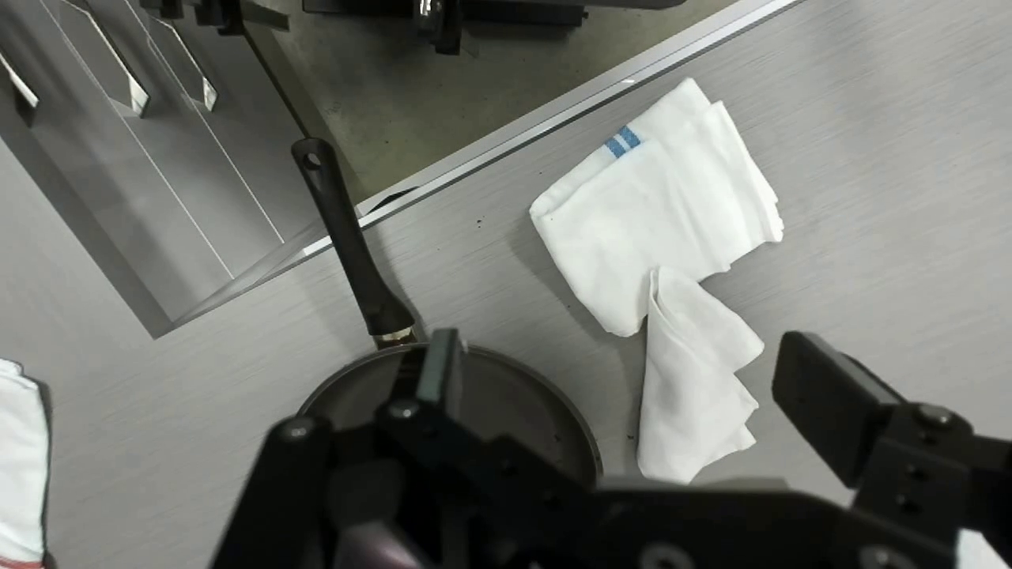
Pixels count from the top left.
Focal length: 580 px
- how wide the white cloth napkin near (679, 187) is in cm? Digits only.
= 19.4
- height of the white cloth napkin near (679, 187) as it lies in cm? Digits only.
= 2.5
